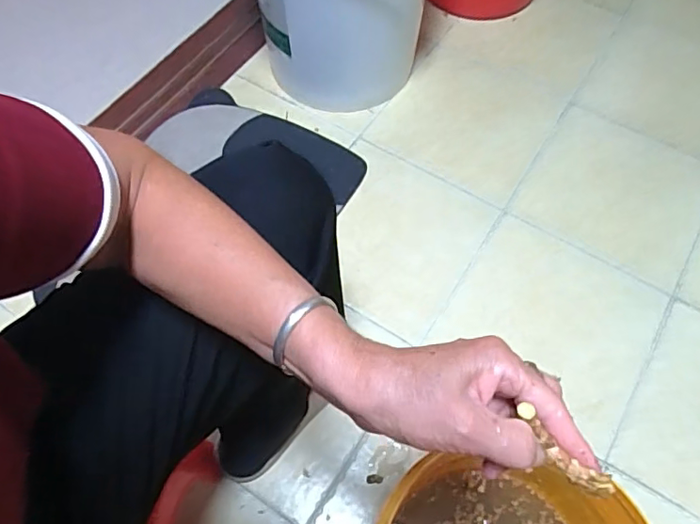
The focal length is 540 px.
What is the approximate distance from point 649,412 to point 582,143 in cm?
50.5

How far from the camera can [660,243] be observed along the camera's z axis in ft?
3.02

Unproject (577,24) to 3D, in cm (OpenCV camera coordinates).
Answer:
(49.9, -52.1, 118.7)

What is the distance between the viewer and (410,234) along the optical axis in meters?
0.92

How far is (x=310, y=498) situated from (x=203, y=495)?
0.14m

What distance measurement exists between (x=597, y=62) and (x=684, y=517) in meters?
0.87

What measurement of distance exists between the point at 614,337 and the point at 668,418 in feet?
0.44

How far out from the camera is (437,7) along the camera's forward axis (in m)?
1.13

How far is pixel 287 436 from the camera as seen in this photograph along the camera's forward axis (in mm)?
751

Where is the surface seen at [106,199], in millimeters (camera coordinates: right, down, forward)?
(-143, -36, 317)

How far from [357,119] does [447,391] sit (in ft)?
2.69

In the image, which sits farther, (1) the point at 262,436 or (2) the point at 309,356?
(1) the point at 262,436

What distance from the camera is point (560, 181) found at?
3.204ft

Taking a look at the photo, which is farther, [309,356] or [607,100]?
[607,100]

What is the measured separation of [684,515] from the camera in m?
0.72

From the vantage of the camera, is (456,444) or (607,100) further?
(607,100)

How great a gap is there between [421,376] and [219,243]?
15.1cm

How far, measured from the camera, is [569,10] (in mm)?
1199

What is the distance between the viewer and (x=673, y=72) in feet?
3.60

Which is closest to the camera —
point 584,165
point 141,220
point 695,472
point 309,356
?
point 309,356

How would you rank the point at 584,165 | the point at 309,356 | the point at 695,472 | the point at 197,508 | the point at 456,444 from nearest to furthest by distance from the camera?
1. the point at 456,444
2. the point at 309,356
3. the point at 197,508
4. the point at 695,472
5. the point at 584,165

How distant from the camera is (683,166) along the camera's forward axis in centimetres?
101.1

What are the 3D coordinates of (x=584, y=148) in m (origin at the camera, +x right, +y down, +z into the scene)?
(0.444, -0.215, 1.022)
